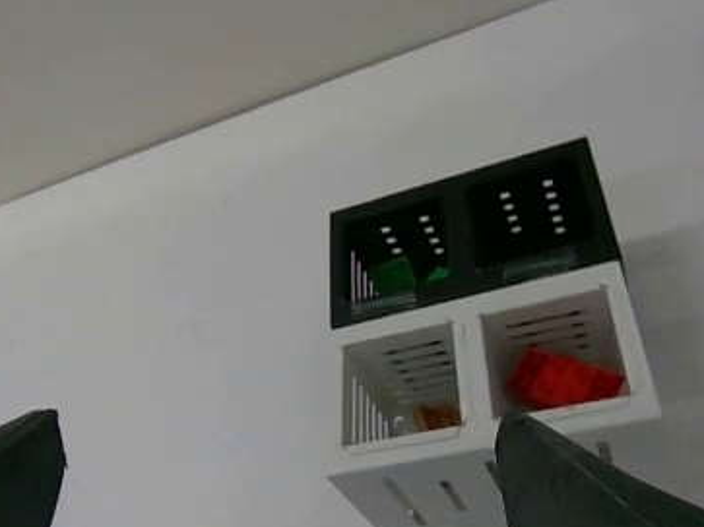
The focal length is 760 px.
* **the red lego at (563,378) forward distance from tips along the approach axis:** 7.6 in
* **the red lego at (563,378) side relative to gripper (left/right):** Right
